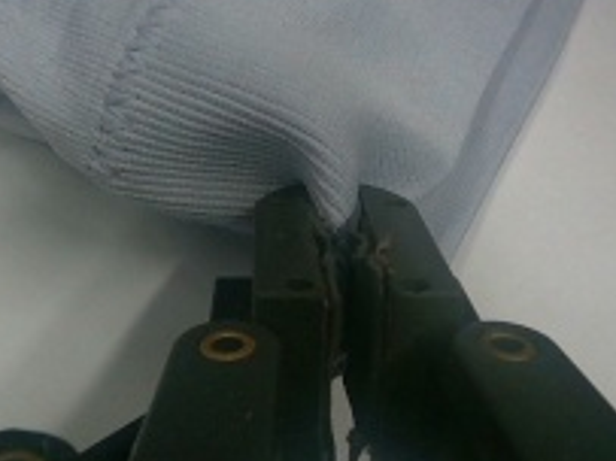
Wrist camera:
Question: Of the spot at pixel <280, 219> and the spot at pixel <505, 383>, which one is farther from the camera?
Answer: spot at pixel <280, 219>

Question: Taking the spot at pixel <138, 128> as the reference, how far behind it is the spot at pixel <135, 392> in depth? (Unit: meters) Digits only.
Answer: 0.022

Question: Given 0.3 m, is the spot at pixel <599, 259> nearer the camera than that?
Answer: Yes

